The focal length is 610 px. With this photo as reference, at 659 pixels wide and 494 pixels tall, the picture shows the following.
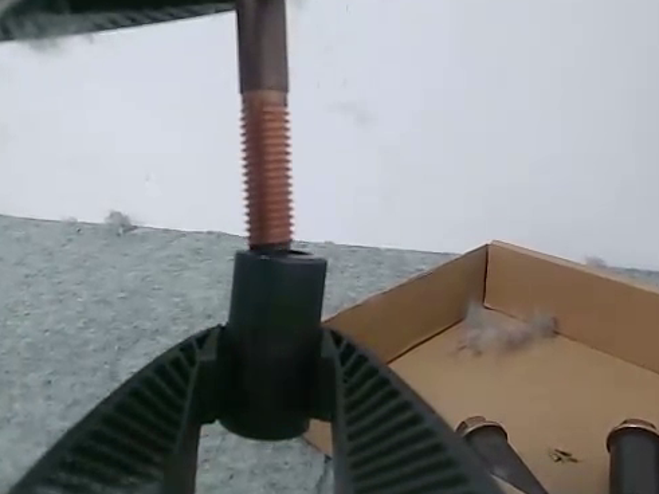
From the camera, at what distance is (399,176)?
1.402ft

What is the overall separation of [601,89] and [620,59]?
0.061 feet

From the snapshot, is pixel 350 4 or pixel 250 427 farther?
pixel 350 4

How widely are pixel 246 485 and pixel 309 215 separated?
26.5 centimetres

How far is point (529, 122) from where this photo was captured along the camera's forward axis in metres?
0.39

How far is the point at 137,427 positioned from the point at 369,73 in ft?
1.14

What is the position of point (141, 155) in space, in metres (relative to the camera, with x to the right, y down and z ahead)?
(-0.160, -0.078, 0.505)

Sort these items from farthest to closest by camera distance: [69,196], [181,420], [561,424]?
[69,196], [561,424], [181,420]

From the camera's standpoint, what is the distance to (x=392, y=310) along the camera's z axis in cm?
28.8

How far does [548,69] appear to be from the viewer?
1.213 ft

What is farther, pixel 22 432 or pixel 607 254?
pixel 607 254

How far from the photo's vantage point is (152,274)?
1.397 ft

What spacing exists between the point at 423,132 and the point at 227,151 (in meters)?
0.16

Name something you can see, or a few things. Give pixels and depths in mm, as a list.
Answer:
- black sleeve [277,325]: 115 mm

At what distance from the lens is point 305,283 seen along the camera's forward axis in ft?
0.38

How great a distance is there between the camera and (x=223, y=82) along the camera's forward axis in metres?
0.45

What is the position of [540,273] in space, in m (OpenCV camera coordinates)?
(0.103, 0.012, 0.309)

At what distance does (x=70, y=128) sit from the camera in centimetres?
51.9
